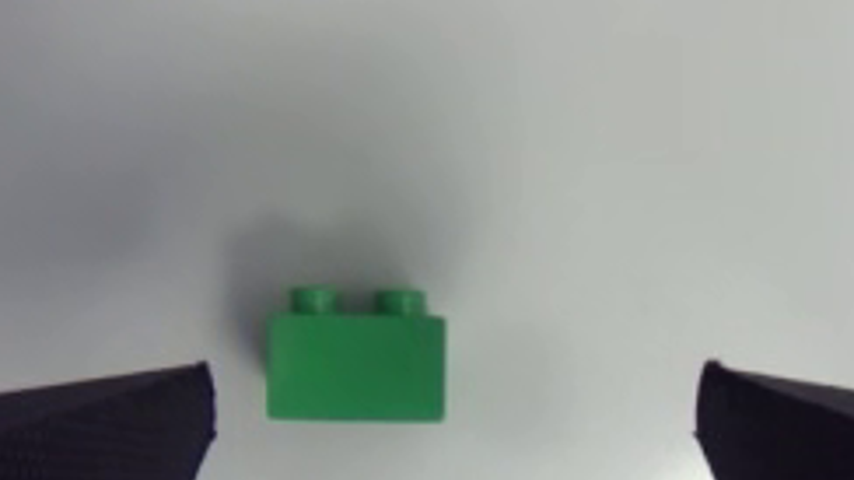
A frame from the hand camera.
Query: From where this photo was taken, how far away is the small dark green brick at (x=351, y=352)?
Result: 13.6 cm from the camera.
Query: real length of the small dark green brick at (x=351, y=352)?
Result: Best guess, 3.2 cm.
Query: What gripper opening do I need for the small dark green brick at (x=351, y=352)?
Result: My estimate is 2.1 cm.
